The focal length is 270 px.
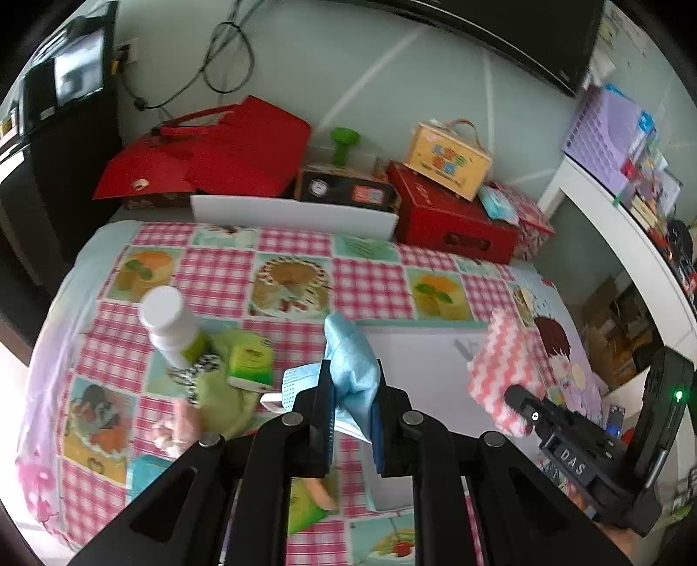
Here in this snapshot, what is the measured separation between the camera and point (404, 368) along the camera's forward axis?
0.335 m

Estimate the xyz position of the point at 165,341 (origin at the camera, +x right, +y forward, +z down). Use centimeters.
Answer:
(-18.0, 21.9, 4.2)

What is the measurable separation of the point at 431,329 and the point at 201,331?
30.3 cm

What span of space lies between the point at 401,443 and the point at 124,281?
1.458 feet

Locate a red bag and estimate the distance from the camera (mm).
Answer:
(209, 153), 374 mm

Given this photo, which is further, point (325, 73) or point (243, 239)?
point (325, 73)

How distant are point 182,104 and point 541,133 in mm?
1068

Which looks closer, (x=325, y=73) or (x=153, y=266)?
(x=153, y=266)

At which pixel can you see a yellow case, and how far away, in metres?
[449,157], 0.552 metres

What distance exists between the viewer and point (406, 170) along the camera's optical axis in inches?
25.16

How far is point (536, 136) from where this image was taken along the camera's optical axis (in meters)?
0.572

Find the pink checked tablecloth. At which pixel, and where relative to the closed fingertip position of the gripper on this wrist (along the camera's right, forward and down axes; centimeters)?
(370, 283), offset (3.7, 28.6, -6.0)

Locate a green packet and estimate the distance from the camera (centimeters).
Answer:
[253,362], 27.1 centimeters

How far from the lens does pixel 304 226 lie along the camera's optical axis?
19.26 inches

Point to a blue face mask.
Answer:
(301, 383)

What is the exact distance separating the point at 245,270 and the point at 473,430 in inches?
15.51

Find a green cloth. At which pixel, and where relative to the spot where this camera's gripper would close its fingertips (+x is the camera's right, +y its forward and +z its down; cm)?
(222, 401), offset (-12.8, 11.0, 7.0)

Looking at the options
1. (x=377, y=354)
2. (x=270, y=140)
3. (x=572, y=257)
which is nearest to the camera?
(x=377, y=354)

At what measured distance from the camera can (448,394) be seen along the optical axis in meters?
0.323

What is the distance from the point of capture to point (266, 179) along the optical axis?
42.7 centimetres

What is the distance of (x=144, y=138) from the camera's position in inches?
18.69

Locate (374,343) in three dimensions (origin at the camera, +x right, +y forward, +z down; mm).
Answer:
(36, 350, 58)

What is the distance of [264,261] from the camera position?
1.302 feet
